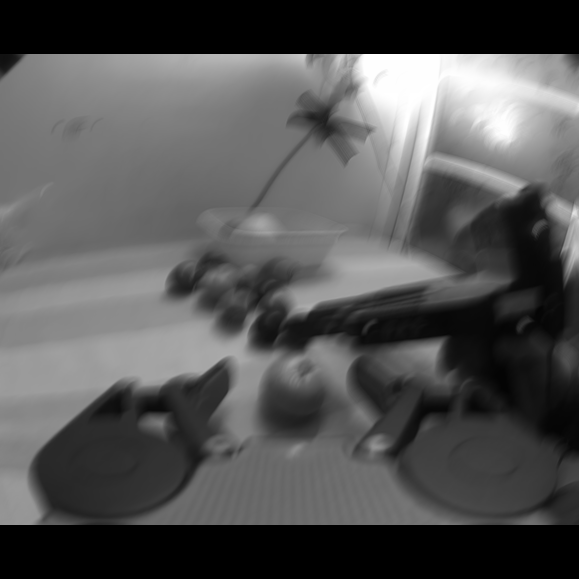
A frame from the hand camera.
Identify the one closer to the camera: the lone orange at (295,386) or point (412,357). the lone orange at (295,386)
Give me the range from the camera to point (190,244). approx. 432 mm
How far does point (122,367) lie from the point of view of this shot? approx. 170 mm
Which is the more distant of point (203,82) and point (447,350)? point (203,82)
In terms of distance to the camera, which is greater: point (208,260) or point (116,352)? point (208,260)
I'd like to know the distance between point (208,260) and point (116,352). approx. 159 mm
